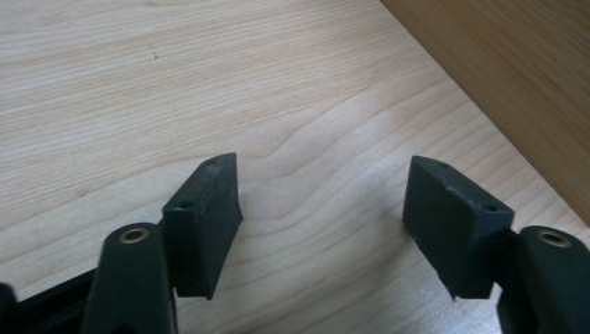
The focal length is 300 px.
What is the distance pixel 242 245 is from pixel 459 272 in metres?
0.064

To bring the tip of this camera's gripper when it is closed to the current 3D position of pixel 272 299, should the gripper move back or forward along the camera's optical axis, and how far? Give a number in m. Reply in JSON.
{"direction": "back", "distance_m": 0.020}

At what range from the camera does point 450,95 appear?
0.136 metres

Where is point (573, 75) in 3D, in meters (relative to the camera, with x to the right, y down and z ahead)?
(0.090, -0.030, 0.097)

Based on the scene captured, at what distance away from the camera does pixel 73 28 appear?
0.146 m

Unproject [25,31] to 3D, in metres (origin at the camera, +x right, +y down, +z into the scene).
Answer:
(-0.129, -0.065, 0.144)

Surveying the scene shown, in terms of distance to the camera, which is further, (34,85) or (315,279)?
(34,85)

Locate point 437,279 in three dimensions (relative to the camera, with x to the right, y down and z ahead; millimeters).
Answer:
(47, 37, 99)

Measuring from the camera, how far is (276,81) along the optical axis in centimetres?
13.6

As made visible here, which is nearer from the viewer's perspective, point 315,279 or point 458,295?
point 458,295

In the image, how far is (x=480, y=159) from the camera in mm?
121

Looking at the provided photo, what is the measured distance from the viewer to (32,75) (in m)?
0.131

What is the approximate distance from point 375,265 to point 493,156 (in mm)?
69

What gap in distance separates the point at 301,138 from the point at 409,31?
8.7cm

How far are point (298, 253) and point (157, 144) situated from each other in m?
0.069

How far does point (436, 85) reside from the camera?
138 mm

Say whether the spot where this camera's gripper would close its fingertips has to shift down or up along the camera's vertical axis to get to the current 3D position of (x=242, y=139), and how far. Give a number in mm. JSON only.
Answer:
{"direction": "up", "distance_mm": 18}

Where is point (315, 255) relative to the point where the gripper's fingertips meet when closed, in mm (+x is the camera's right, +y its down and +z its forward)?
(-3, 22, -13)

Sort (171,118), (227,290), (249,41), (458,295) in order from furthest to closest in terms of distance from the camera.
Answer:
(249,41) → (171,118) → (227,290) → (458,295)

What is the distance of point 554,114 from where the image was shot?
0.348 ft

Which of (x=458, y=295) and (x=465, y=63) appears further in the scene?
(x=465, y=63)

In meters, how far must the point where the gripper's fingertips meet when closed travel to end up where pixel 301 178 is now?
0.008

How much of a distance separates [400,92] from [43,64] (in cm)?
16.0

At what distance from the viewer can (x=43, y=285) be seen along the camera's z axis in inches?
3.66

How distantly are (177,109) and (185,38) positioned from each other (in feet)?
0.142

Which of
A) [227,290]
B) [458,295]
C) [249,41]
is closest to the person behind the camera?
[458,295]

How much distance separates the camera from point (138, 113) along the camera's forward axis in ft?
0.409
